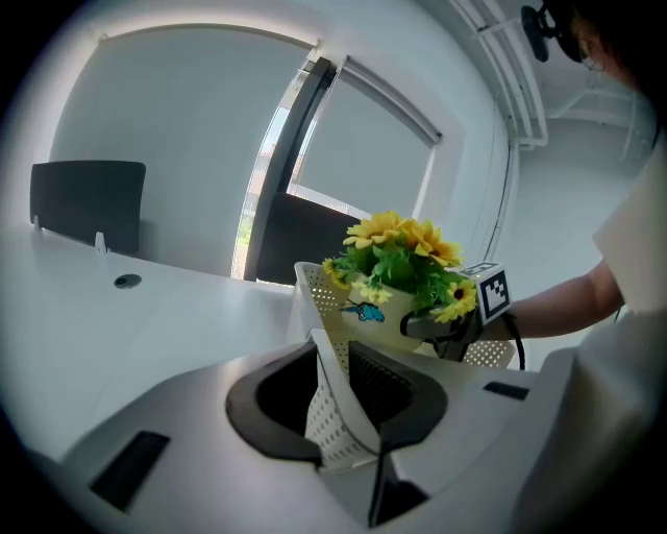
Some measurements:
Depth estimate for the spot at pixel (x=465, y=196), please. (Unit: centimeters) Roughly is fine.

70cm

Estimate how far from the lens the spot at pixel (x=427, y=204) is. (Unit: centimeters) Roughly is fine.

77cm

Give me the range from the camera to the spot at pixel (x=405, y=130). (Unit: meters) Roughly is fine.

0.63m

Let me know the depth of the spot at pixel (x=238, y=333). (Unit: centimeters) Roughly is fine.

23cm

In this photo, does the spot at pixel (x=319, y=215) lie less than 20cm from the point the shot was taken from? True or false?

false

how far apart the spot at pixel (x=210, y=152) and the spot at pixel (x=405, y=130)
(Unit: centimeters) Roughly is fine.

89cm

